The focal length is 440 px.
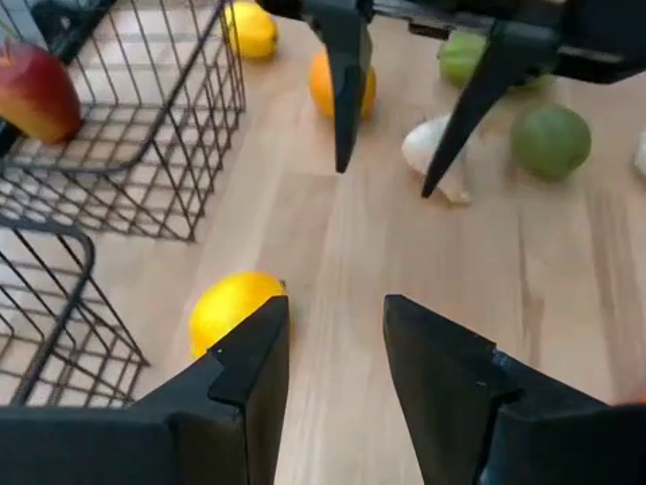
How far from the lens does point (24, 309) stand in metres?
0.330

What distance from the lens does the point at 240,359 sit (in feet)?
0.235

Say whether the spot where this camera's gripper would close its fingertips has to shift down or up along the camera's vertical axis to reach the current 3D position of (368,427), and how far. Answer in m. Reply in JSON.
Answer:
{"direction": "down", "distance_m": 0.092}

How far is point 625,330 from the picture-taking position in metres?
0.282

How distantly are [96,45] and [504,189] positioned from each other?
485mm

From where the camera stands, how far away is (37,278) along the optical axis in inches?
13.59

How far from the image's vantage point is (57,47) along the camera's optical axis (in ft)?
1.615

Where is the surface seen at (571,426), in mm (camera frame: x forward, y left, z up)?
(45, -25, -19)

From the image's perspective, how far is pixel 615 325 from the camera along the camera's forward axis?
28.4cm

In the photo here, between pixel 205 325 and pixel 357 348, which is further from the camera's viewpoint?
pixel 357 348

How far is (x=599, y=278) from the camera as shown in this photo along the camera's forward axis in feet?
0.989

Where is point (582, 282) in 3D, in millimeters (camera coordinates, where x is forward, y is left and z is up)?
(301, -173, -27)

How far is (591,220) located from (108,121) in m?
0.445

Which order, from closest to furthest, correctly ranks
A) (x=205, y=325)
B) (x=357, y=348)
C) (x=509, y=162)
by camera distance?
(x=205, y=325) < (x=357, y=348) < (x=509, y=162)

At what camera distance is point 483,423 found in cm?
6.2

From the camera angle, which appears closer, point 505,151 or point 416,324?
point 416,324

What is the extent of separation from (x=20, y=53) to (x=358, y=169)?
12.74 inches

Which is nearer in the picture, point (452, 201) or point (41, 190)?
point (452, 201)

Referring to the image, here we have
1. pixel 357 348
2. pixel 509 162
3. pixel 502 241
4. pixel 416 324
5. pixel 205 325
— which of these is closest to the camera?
pixel 416 324

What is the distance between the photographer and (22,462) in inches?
1.37

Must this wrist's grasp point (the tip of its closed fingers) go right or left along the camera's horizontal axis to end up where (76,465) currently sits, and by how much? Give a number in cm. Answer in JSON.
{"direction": "left", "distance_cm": 2.4}

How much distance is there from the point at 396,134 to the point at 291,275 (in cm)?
16.2

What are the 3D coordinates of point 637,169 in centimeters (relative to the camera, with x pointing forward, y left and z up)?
(34.8, -24.1, 5.6)

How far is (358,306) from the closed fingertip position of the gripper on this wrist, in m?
0.199

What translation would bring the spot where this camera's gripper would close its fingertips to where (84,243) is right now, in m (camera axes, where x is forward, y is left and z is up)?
(0.096, 0.120, 0.020)

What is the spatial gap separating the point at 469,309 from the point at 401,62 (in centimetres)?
26.6

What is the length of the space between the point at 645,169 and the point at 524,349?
0.173m
